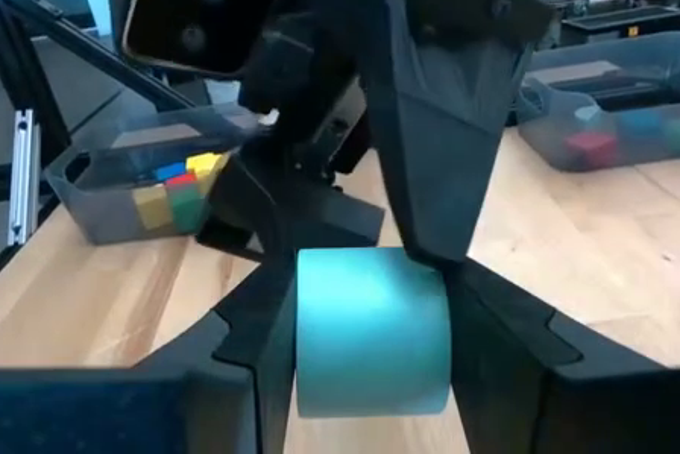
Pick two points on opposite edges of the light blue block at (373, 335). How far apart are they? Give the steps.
Real size: about 3.3 cm
Opposite edges: (373, 249), (373, 416)
Apparent size = 416 - 249 = 167 px
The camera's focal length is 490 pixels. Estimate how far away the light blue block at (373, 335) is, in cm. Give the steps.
Distance from the camera = focal length * real size / apparent size = 490 * 3.3 / 167 = 9.7 cm
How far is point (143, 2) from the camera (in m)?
0.145
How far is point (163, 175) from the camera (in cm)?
51.9
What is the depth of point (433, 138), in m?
0.104
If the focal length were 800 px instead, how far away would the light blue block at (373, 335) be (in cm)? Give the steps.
Distance from the camera = focal length * real size / apparent size = 800 * 3.3 / 167 = 15.8 cm
